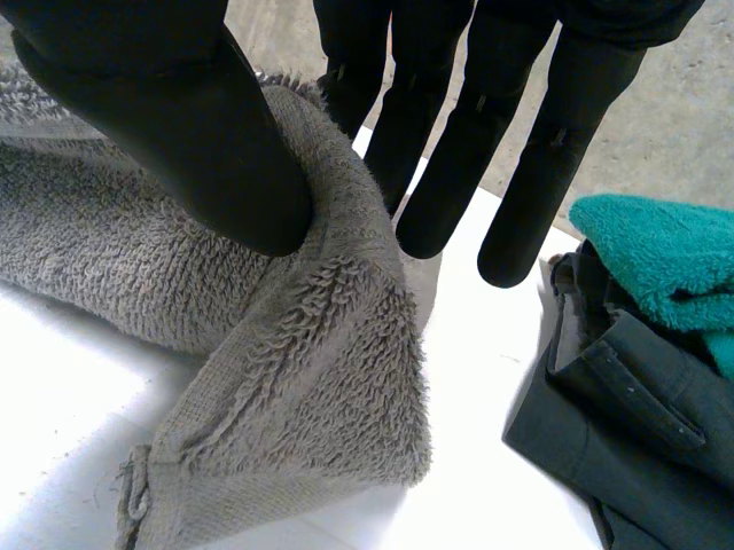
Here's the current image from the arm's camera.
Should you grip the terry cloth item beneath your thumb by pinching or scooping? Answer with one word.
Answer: Pinching
Could you estimate how much farther the dark garment at x=618, y=434 is from the camera than the spot at x=55, y=358? Report lengths in inches.
Answer: 2.6
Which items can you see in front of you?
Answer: A grey towel, a folded dark fabric item and a teal terry cloth are in view, along with black gripper fingers.
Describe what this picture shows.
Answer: A black robotic hand is at a grey towel on a white surface, with a dark fabric item and a teal cloth to the right.
